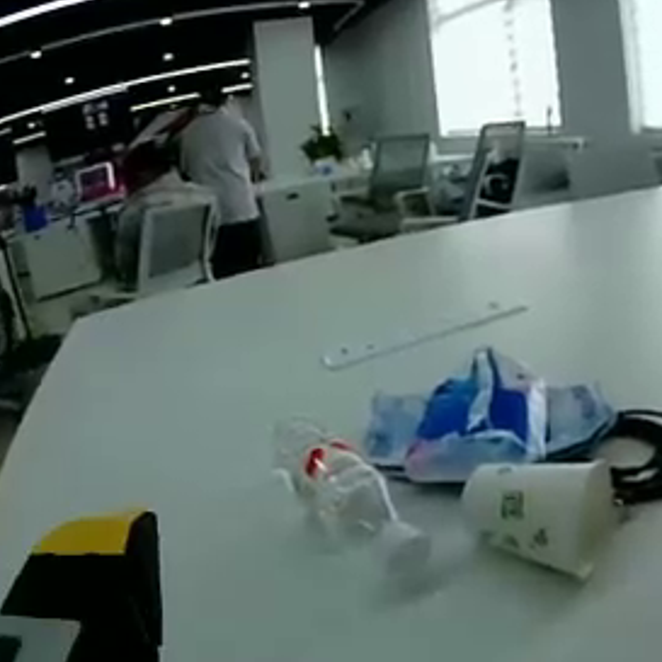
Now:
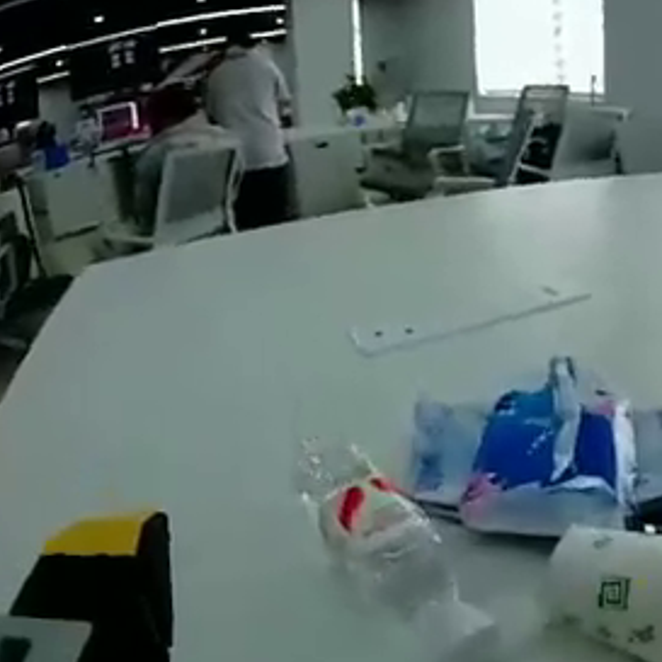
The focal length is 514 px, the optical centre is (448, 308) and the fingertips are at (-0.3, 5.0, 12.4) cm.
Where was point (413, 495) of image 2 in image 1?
[367, 458]
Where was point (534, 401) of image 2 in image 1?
[465, 384]
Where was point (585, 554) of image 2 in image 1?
[491, 480]
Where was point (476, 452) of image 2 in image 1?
[418, 426]
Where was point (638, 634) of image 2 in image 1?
[536, 538]
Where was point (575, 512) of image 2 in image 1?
[489, 458]
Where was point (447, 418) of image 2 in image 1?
[398, 407]
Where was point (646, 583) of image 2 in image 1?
[536, 495]
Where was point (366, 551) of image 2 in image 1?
[329, 492]
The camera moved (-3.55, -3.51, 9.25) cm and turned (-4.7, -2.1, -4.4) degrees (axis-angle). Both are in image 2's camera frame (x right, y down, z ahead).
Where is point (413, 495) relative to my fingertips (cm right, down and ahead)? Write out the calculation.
Match in image 1: (367, 458)
Lens distortion: small
Without the rotation = (367, 458) rotated by (4.7, 2.1, 4.4) degrees = (378, 407)
Disparity in y = 407 - 495 = -88 px
Pixels from centre = 407 - 308 = 99 px
Depth = (focal length * move down - pixels from centre * move ahead) / disparity = (514 * (-3.51) - 99 * 9.25) / (-88) = (-1804.14 - 915.75) / (-88) = -2719.89 / (-88) = 30.9 cm
Right of the camera ≈ -2.2 cm
Down from the camera ≈ 11.9 cm
Offset = (right, down, depth) - fingertips = (-2.2, 11.9, 30.9) - (-0.3, 5.0, 12.4) = (-1.9, 6.9, 18.5) cm
Between the fingers? no
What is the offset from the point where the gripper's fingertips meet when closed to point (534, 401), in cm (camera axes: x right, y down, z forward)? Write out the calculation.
Match in image 1: (465, 384)
Lens distortion: small
Without the rotation = (465, 384) rotated by (4.7, 2.1, 4.4) degrees = (479, 343)
Disparity in y = 343 - 401 = -58 px
Pixels from centre = 343 - 308 = 35 px
Depth = (focal length * move down - pixels from centre * move ahead) / disparity = (514 * (-3.51) - 35 * 9.25) / (-58) = (-1804.14 - 323.75) / (-58) = -2127.89 / (-58) = 36.7 cm
Right of the camera ≈ 6.3 cm
Down from the camera ≈ 6.8 cm
Offset = (right, down, depth) - fingertips = (6.3, 6.8, 36.7) - (-0.3, 5.0, 12.4) = (6.6, 1.8, 24.3) cm
Between the fingers? no
